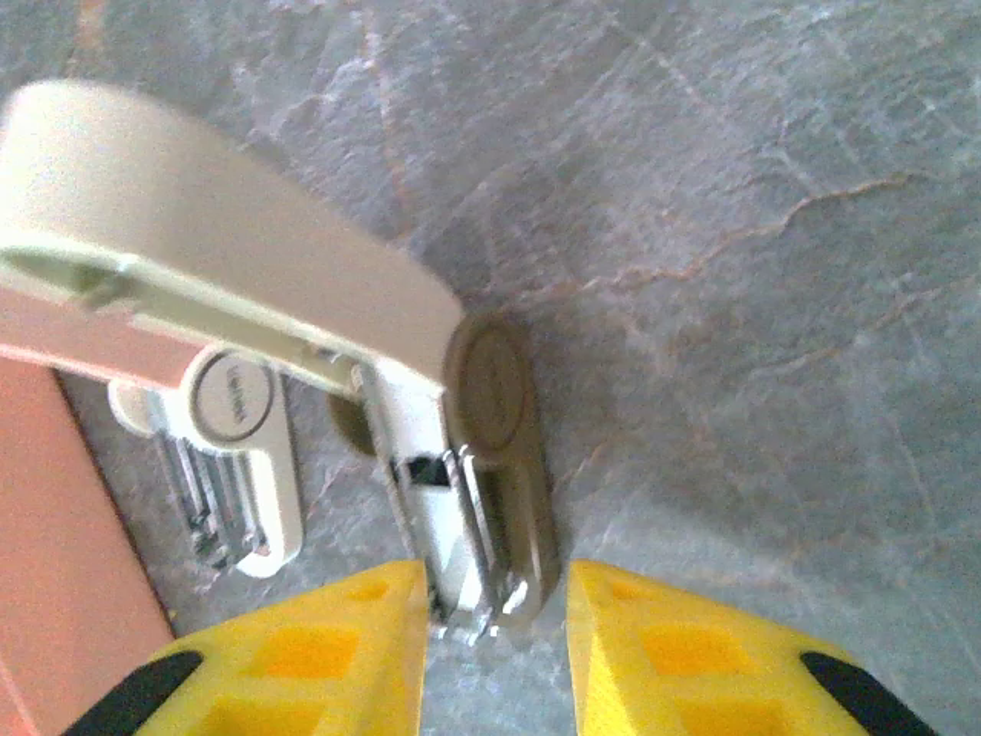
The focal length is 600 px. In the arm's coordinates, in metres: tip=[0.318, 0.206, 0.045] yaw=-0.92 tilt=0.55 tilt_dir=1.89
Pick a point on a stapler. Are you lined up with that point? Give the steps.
Stapler: pixel (488, 506)
Where the gripper would land: (556, 526)
Offset right in the image ≈ -0.009 m
Offset up in the image ≈ 0.007 m
Image right, in the arm's axes = (cos(yaw), sin(yaw)) = (cos(-0.92), sin(-0.92)) = (0.606, -0.796)
Image up, in the arm's axes = (-sin(yaw), cos(yaw)) = (0.796, 0.606)
Move = offset right × image right + offset up × image up = -0.009 × (0.606, -0.796) + 0.007 × (0.796, 0.606) = (0.000, 0.011) m
New position = tip + move = (0.318, 0.206) + (0.000, 0.011) = (0.318, 0.217) m
Distance to move = √(0.000² + 0.011²) = 0.011 m
Lined up (within 0.02 m)? 0.011 < 0.02, so yes
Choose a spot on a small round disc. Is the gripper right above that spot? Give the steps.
Small round disc: pixel (230, 396)
Where the gripper would land: (556, 526)
Offset right in the image ≈ -0.071 m
Offset up in the image ≈ 0.018 m
Image right, in the arm's axes = (cos(yaw), sin(yaw)) = (cos(-0.92), sin(-0.92)) = (0.606, -0.796)
Image up, in the arm's axes = (-sin(yaw), cos(yaw)) = (0.796, 0.606)
Move = offset right × image right + offset up × image up = -0.071 × (0.606, -0.796) + 0.018 × (0.796, 0.606) = (-0.029, 0.067) m
New position = tip + move = (0.318, 0.206) + (-0.029, 0.067) = (0.289, 0.273) m
Distance to move = √((-0.029)² + 0.067²) = 0.073 m
Lined up (within 0.02 m)? 0.073 ≥ 0.02, so no
